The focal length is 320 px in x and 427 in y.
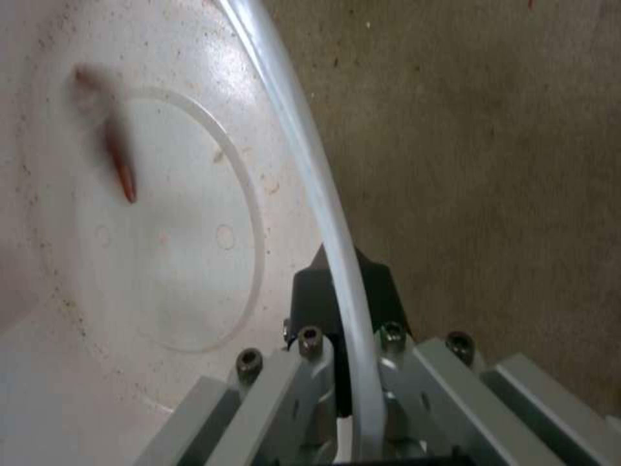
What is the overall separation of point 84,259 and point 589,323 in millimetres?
878

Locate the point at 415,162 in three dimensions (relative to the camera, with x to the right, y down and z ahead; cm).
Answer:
(23.4, -11.6, 68.9)

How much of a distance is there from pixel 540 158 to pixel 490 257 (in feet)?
0.58

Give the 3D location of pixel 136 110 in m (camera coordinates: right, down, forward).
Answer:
(-0.091, -0.048, 0.165)

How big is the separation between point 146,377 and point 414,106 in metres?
0.62

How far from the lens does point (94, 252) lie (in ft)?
0.64

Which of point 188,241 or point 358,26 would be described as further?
point 358,26

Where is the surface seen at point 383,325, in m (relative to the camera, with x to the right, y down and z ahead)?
(0.023, 0.021, 0.096)

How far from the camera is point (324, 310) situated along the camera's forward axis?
4.14 inches

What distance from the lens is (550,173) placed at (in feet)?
2.01

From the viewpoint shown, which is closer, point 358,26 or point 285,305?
point 285,305

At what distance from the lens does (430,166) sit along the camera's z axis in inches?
26.72

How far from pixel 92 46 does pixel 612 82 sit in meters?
0.77

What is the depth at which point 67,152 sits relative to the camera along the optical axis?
18.2 centimetres

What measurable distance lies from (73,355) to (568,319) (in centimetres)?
85.4

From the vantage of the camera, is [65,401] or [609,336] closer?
[65,401]

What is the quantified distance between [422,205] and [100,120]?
64.7 centimetres

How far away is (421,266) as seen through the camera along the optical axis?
0.74m

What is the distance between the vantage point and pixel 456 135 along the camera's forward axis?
64.9cm

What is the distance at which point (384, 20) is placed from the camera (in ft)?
2.11

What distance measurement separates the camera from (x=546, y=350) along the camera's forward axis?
694 mm
